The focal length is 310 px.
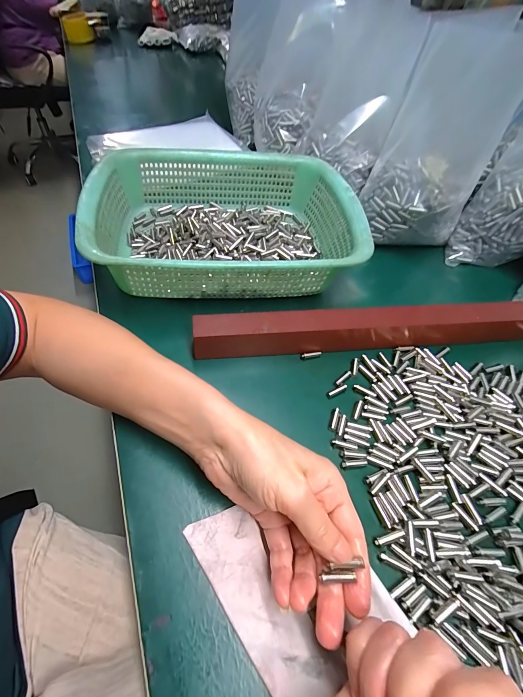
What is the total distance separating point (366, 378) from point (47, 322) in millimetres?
291

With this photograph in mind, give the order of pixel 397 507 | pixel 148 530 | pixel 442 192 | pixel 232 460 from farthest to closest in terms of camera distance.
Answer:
pixel 442 192 → pixel 397 507 → pixel 148 530 → pixel 232 460

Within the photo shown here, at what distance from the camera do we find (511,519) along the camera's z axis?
253mm

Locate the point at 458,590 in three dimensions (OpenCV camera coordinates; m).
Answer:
(0.125, 0.157, 0.219)

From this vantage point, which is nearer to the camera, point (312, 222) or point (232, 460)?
point (232, 460)

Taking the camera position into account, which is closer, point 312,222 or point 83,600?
point 83,600

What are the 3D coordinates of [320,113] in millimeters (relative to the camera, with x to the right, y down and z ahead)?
(73, -311, 416)

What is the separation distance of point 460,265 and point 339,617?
45.0 cm

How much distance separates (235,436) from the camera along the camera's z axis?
7.43 inches

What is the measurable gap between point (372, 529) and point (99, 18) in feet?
4.599

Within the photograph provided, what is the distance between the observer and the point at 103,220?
1.046 ft

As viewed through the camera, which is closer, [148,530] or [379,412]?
[148,530]

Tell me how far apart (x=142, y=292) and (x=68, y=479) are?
33.9 cm

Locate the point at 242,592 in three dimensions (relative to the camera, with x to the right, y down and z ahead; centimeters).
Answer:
(-1.4, 15.6, 20.0)

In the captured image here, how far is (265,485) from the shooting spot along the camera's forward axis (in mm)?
178

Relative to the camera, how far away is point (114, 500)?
46.6cm

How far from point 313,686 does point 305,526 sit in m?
0.088

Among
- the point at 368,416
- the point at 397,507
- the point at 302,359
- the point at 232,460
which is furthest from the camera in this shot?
the point at 302,359

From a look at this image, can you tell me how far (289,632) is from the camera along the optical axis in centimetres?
19.1

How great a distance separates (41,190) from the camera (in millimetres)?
1729

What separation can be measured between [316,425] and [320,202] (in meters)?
0.299

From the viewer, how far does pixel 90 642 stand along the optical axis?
10.72 inches

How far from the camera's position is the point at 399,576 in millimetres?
223
